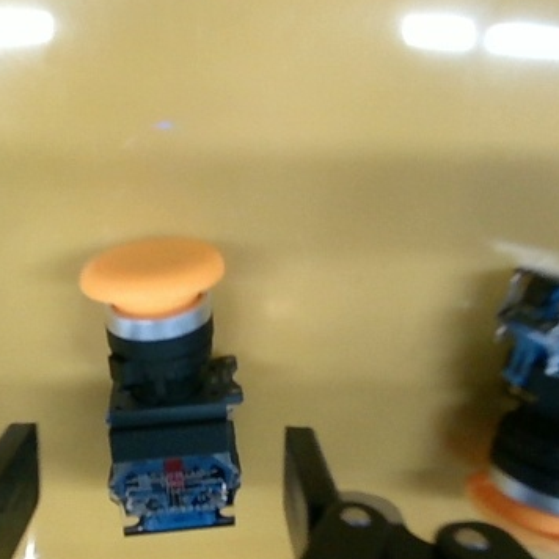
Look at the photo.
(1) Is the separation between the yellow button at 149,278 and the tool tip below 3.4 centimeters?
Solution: No
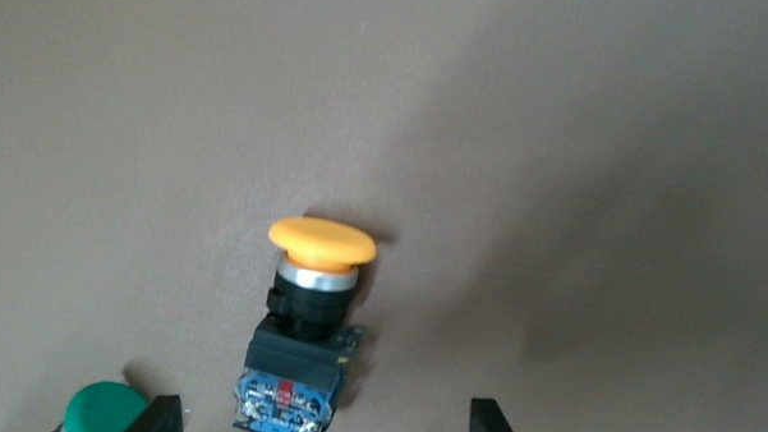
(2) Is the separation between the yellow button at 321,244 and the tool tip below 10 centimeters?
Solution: Yes
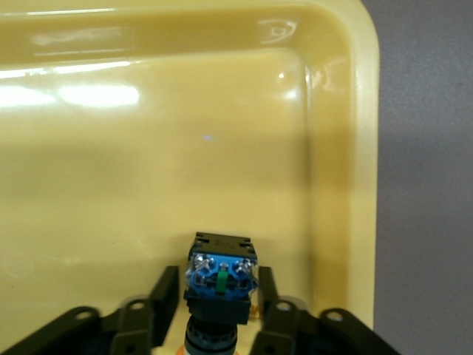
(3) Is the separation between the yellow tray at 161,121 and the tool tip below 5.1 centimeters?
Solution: No
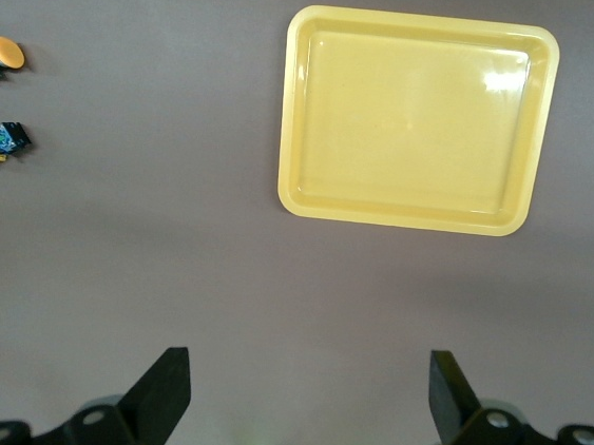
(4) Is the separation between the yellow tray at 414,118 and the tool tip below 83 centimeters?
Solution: Yes
